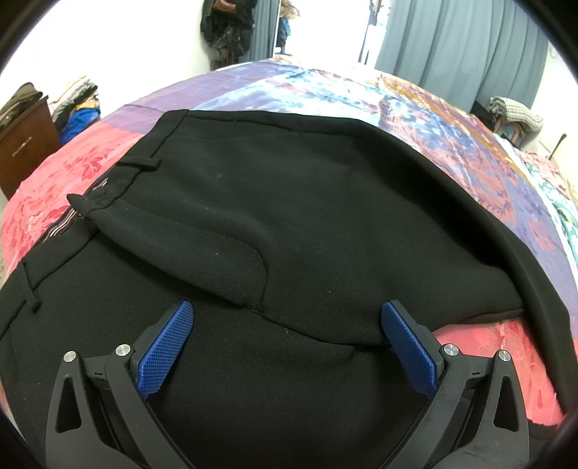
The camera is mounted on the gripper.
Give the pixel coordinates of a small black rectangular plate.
not visible

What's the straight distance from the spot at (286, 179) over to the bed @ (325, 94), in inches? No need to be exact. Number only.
13

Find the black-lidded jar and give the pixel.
black-lidded jar not visible

